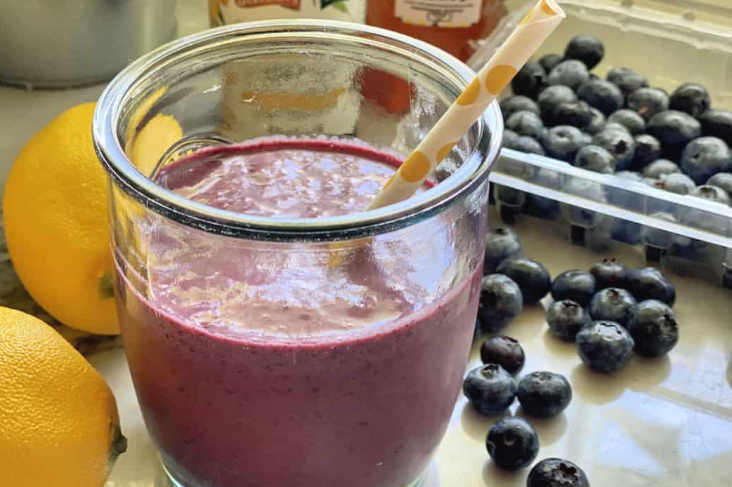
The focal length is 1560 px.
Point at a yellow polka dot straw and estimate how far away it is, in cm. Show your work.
Position in the image: (471, 102)
Edges: (372, 208), (556, 3)
Size in the image = sqrt((556 - 372)**2 + (208 - 3)**2) = 275 px
Physical size ~ 5.7 cm
Depth = focal length * physical size / size in the image = 1560 * 5.7 / 275 = 32.3 cm
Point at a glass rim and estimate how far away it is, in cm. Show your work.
Position in the image: (288, 225)
Edges: (92, 130), (497, 147)
Size in the image = sqrt((497 - 92)**2 + (147 - 130)**2) = 405 px
Physical size ~ 8.4 cm
Depth = focal length * physical size / size in the image = 1560 * 8.4 / 405 = 32.4 cm
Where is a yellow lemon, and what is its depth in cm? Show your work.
Position in the image: (63, 224)
Edges: (52, 121), (77, 328)
Size in the image = sqrt((77 - 52)**2 + (328 - 121)**2) = 209 px
Physical size ~ 5.4 cm
Depth = focal length * physical size / size in the image = 1560 * 5.4 / 209 = 40.3 cm
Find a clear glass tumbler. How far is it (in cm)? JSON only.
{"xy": [279, 290], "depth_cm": 33.0}
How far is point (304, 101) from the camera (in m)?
0.390
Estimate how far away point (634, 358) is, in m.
0.426
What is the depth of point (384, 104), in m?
0.382
